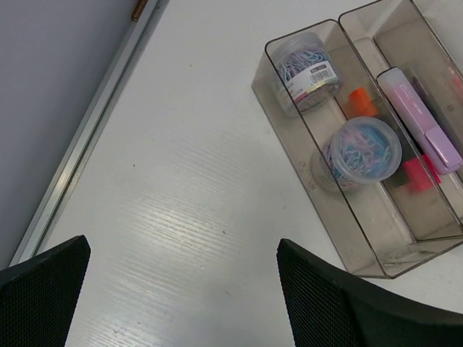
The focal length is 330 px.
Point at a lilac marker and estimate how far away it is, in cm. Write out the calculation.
Pixel: (422, 126)
Opposite edges: (386, 72), (453, 171)
Apparent size = sqrt((453 - 386)^2 + (171 - 72)^2) = 120 px
Physical size: about 11.9 cm
Depth = focal length * physical size / apparent size = 330 * 11.9 / 120 = 32.7 cm
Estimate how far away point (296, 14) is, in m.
0.375
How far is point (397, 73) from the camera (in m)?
0.338
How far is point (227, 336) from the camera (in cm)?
30.1
